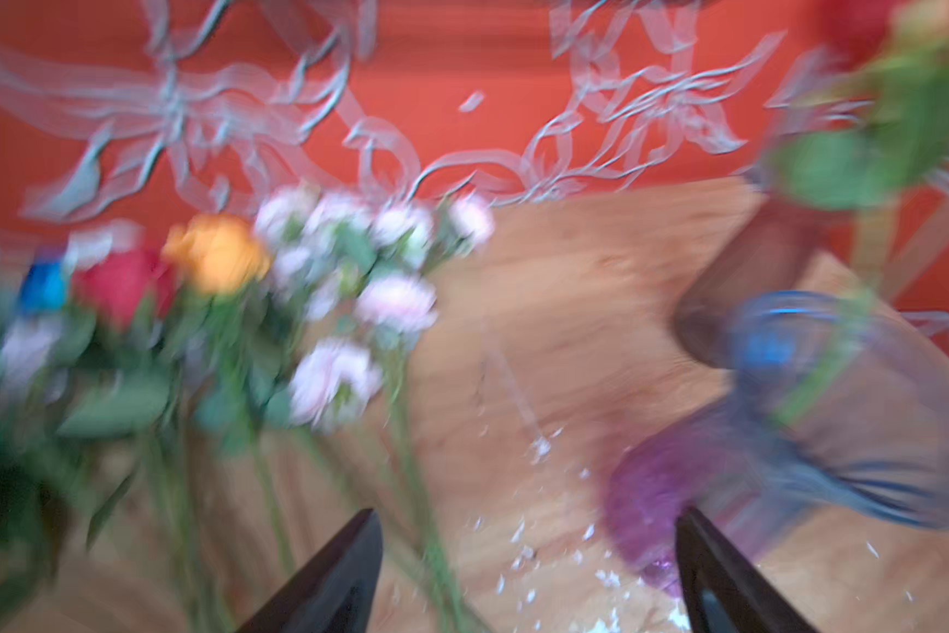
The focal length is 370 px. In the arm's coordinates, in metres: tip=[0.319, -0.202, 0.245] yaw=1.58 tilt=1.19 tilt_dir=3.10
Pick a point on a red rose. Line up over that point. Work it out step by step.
Red rose: at (113, 286)
Going straight down, the gripper lands at: (486, 614)
Gap right in the image ≈ -0.281 m
Gap up in the image ≈ 0.165 m
Image right, in the arm's axes = (cos(yaw), sin(yaw)) = (cos(1.58), sin(1.58)) = (-0.009, 1.000)
Image up, in the arm's axes = (-sin(yaw), cos(yaw)) = (-1.000, -0.009)
Move = gap right · image right + gap up · image up = -0.281 · (-0.009, 1.000) + 0.165 · (-1.000, -0.009) = (-0.162, -0.282) m
Target = tip + move = (0.319, -0.202) + (-0.162, -0.282) = (0.157, -0.484) m
Length of the move = √((-0.162)² + (-0.282)²) = 0.325 m
Lined up to begin with (within 0.02 m)? 0.325 ≥ 0.02, so no
